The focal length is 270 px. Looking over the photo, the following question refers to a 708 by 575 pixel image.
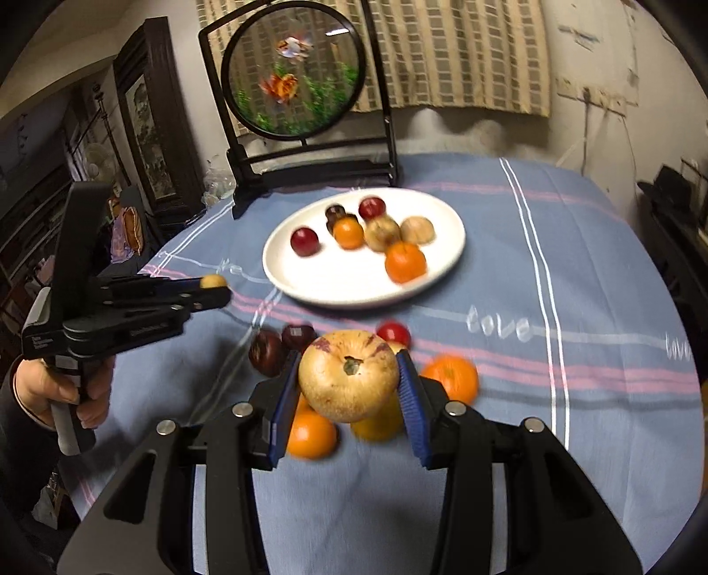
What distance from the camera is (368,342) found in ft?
0.355

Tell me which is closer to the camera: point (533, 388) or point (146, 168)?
point (533, 388)

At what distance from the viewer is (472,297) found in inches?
10.04

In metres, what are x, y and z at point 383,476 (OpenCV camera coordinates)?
(0.023, 0.130, 0.156)

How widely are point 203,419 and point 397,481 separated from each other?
0.590 feet

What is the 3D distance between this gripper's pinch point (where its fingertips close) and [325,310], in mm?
161

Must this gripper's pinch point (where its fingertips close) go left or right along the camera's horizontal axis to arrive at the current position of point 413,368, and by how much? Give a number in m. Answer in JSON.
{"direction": "right", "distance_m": 0.024}

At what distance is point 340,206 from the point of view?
406 mm

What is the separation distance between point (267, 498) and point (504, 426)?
0.582 feet

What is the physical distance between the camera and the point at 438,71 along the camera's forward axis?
665 millimetres

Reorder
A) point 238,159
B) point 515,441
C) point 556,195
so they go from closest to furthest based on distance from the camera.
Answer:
1. point 515,441
2. point 556,195
3. point 238,159

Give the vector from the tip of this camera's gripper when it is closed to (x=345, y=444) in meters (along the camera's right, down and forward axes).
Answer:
(-0.005, 0.080, 0.051)

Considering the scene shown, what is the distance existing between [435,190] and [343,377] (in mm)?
414

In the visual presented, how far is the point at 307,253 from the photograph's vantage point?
1.149 feet

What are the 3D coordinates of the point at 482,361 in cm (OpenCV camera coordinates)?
(11.2, 6.1, 20.5)

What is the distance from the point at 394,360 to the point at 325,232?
31.1 cm

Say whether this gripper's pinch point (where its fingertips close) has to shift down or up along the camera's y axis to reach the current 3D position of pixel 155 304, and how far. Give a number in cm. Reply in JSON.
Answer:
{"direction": "up", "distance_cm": 2.6}

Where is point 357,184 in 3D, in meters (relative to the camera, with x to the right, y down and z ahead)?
(0.015, -0.213, 0.529)

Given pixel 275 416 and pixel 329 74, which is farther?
pixel 329 74

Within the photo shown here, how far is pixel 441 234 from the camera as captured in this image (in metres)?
0.326

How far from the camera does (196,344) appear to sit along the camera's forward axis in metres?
0.282

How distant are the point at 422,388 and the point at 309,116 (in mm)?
504

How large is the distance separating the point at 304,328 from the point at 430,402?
18.1 cm

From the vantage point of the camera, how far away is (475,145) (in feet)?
2.886

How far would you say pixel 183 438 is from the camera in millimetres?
61

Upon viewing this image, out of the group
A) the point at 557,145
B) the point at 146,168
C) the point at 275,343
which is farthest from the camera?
the point at 146,168

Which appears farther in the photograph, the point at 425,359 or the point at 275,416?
the point at 425,359
